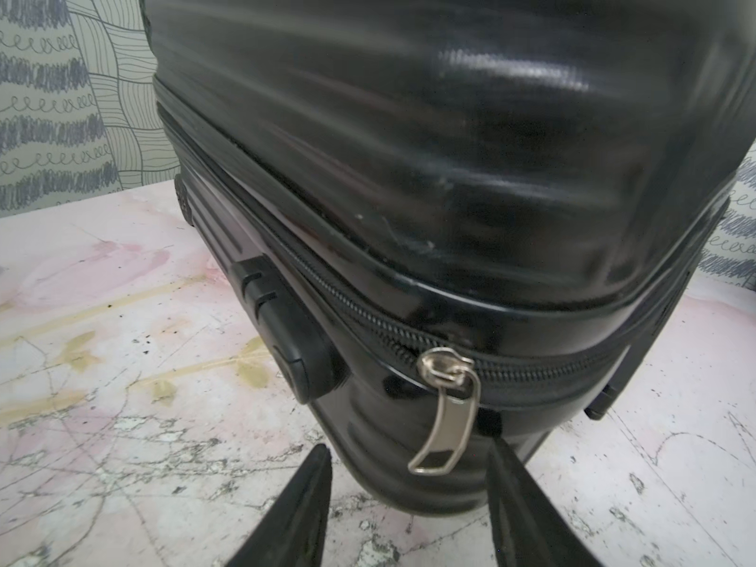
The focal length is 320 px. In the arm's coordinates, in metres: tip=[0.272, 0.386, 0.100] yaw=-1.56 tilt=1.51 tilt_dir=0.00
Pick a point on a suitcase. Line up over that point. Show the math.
Suitcase: at (454, 182)
Where the gripper would land: (406, 458)
Offset right in the image: about 0.000 m
Offset up in the image: about 0.007 m
Image right, in the arm's axes = (cos(yaw), sin(yaw)) = (cos(-1.56), sin(-1.56)) = (0.011, -1.000)
Image up, in the arm's axes = (-sin(yaw), cos(yaw)) = (1.000, 0.011)
Move = offset right * image right + offset up * image up = 0.000 * (0.011, -1.000) + 0.007 * (1.000, 0.011) = (0.007, 0.000) m
Target = tip + move = (0.272, 0.386) + (0.007, 0.000) = (0.279, 0.386) m
Distance to move = sqrt(0.007^2 + 0.000^2) = 0.007 m
Lined up to begin with (within 0.02 m)? 0.007 < 0.02, so yes
